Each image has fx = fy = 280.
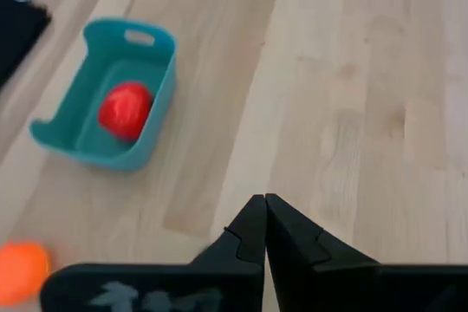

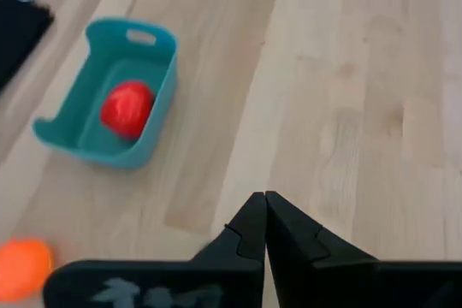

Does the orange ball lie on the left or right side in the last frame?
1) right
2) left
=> 2) left
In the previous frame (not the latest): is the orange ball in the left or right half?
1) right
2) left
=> 2) left
